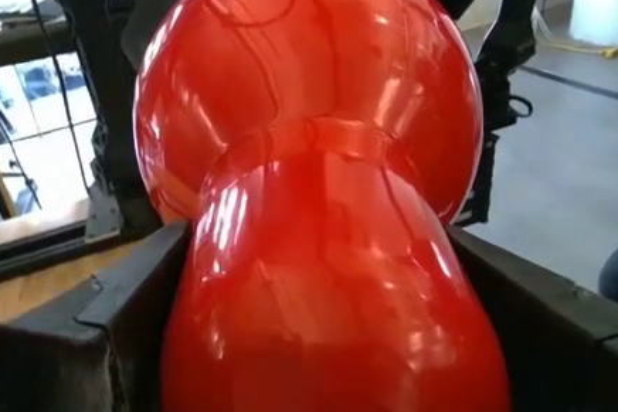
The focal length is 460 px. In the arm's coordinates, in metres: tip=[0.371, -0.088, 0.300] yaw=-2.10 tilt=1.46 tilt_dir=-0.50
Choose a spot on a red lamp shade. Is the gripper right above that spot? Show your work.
Red lamp shade: at (308, 118)
Where the gripper would land: (303, 245)
Offset right in the image ≈ 0.005 m
Offset up in the image ≈ 0.005 m
Image right, in the arm's axes = (cos(yaw), sin(yaw)) = (cos(-2.10), sin(-2.10)) = (-0.505, -0.863)
Image up, in the arm's axes = (-sin(yaw), cos(yaw)) = (0.863, -0.505)
Move = offset right × image right + offset up × image up = 0.005 × (-0.505, -0.863) + 0.005 × (0.863, -0.505) = (0.002, -0.007) m
Goal = tip + move = (0.371, -0.088) + (0.002, -0.007) = (0.373, -0.095) m
Distance to move = √(0.002² + (-0.007)²) = 0.007 m
Lined up (within 0.02 m)? 0.007 < 0.02, so yes
